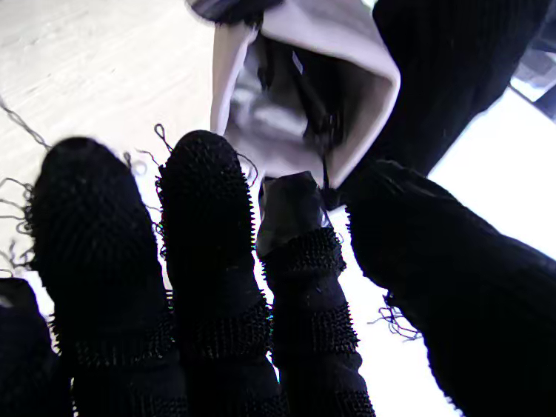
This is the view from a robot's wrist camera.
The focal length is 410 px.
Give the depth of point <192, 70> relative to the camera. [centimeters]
50.7 cm.
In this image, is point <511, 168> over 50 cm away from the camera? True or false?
True.
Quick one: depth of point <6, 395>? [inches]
2.4 in.
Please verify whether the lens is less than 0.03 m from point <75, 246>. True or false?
False.
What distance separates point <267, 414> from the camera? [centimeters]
8.7 cm.
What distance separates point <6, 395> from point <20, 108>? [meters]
0.275 m.
